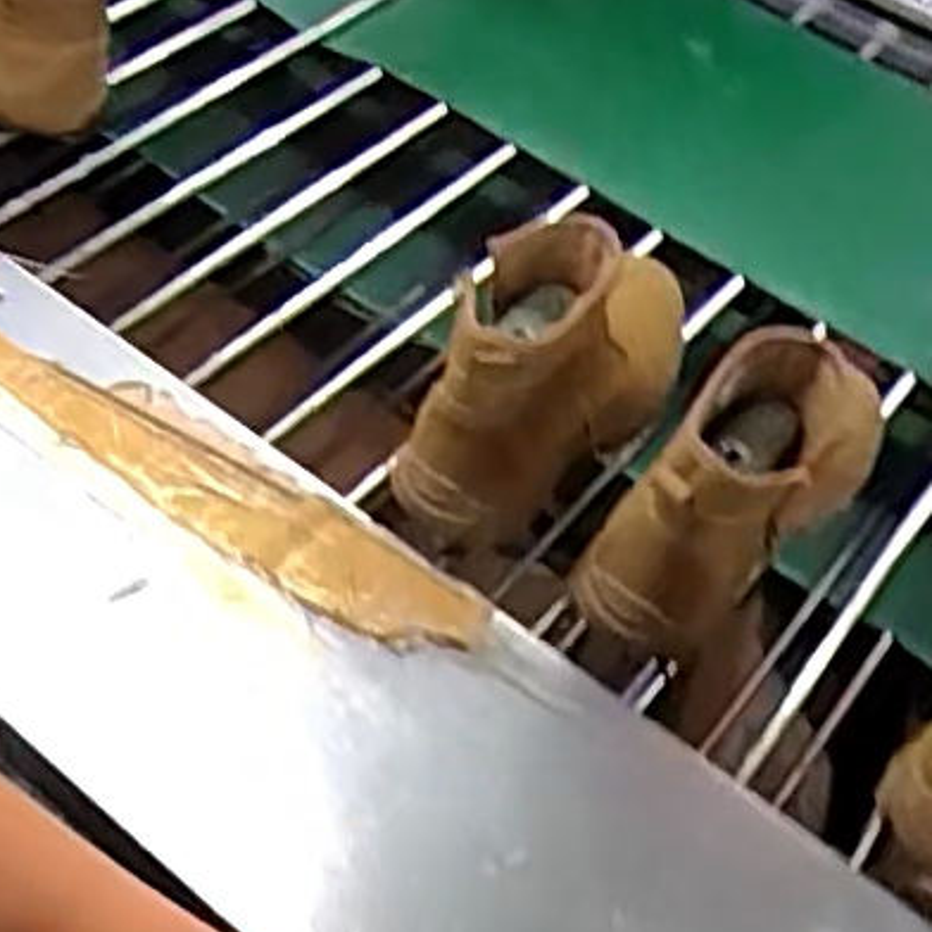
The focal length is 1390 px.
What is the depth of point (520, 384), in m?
0.808
